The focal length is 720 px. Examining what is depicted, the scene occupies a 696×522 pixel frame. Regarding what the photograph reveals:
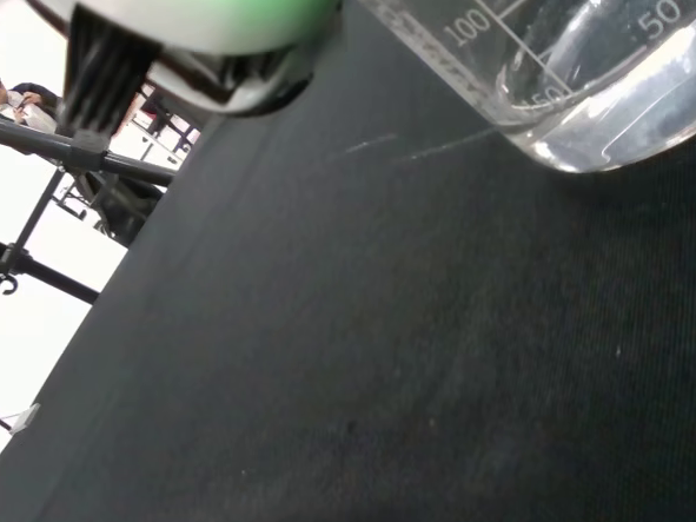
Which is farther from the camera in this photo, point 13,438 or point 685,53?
point 13,438

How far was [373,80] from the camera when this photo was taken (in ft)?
0.946

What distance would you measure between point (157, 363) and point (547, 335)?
0.219m

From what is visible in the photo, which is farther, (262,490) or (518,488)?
(262,490)

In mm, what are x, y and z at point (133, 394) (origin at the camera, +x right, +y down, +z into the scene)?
(-89, 55, 300)

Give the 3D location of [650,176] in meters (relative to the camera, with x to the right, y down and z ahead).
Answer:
(0.049, -0.014, 0.117)

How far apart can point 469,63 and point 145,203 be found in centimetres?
286.8

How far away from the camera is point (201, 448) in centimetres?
20.4

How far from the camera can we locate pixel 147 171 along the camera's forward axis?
0.674 m

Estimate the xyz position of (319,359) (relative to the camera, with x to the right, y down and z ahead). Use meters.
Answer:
(-0.007, 0.024, 0.176)

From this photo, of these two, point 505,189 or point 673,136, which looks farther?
point 505,189

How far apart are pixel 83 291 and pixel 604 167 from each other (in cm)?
82.8

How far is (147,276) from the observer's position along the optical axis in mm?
445

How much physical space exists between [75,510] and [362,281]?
0.520ft

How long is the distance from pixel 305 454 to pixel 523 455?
6.2 centimetres

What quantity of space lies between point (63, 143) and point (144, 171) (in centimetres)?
7.3

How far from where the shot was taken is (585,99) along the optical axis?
11.1 centimetres

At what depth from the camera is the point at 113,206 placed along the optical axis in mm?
2882

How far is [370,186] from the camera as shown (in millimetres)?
220

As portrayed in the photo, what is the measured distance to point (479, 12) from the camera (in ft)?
0.347

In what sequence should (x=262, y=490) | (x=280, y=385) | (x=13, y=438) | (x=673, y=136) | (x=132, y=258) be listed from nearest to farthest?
1. (x=673, y=136)
2. (x=262, y=490)
3. (x=280, y=385)
4. (x=13, y=438)
5. (x=132, y=258)

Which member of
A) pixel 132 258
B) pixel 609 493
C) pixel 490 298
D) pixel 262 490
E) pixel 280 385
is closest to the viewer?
pixel 609 493

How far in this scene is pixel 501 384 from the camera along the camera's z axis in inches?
4.57
